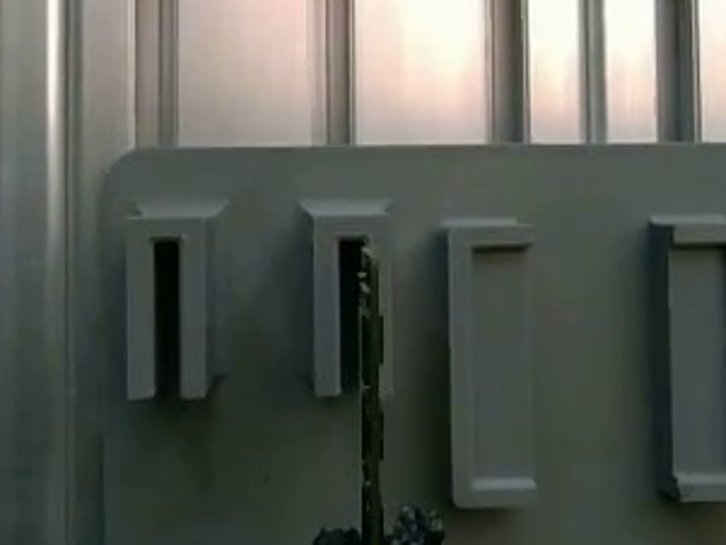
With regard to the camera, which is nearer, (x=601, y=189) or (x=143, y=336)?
(x=143, y=336)

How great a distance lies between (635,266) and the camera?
8.44 inches

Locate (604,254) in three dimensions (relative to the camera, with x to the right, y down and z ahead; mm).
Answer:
(53, -4, 214)

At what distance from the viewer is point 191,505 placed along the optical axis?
0.210 m

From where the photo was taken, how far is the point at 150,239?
0.603ft

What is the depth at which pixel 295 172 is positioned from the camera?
0.676 ft

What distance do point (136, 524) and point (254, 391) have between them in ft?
0.125

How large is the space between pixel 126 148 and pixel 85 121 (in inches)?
0.43

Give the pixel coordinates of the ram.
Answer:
(370, 360)

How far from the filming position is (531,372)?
0.208 m

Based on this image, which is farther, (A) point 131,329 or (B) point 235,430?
(B) point 235,430

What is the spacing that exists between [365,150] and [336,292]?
3.6 cm

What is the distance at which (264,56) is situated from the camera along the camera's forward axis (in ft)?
0.687

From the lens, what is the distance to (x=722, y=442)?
0.689ft

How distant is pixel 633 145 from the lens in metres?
0.212

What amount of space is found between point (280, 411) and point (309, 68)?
2.97 inches

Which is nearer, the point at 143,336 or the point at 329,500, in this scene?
the point at 143,336

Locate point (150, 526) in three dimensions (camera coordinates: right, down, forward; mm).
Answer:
(-46, 54, 210)
